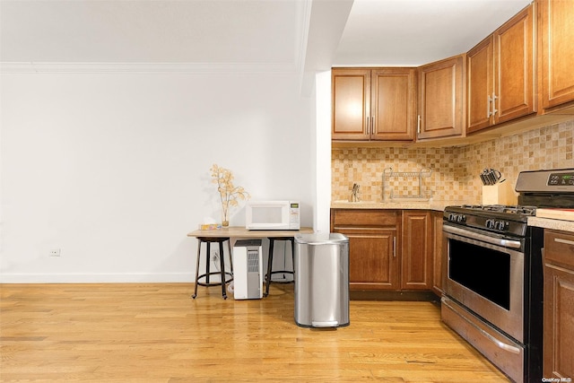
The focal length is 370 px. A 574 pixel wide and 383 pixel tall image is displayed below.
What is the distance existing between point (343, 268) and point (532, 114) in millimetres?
1566

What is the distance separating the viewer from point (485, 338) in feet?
6.86

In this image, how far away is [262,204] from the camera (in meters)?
3.47

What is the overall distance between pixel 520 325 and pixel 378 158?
2.26m

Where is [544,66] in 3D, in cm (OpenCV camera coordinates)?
(152, -74, 218)

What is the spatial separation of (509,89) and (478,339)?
165 cm

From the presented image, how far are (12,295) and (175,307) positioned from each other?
5.58ft

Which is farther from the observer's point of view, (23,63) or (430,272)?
(23,63)

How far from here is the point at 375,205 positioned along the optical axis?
3174 mm

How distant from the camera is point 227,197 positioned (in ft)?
13.0

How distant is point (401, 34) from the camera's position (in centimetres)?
307

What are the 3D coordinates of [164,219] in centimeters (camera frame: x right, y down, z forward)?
(-133, 30, 399)

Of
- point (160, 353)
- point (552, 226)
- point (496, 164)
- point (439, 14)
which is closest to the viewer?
point (552, 226)

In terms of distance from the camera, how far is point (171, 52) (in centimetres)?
365

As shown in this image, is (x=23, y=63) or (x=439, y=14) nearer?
(x=439, y=14)

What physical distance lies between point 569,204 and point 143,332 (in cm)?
284

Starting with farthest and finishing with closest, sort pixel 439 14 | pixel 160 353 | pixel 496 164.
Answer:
pixel 496 164
pixel 439 14
pixel 160 353

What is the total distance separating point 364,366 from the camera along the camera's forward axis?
6.76 feet

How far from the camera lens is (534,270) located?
5.83 feet

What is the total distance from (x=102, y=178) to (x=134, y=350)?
2272mm

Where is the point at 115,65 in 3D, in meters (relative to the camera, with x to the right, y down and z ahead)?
(-1.83, -1.35, 3.92)

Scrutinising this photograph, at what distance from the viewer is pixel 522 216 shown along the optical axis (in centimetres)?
184
